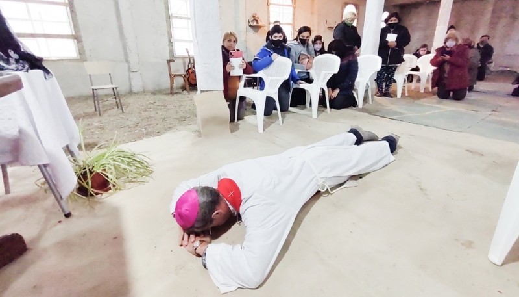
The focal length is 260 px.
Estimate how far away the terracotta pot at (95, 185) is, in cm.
165.7
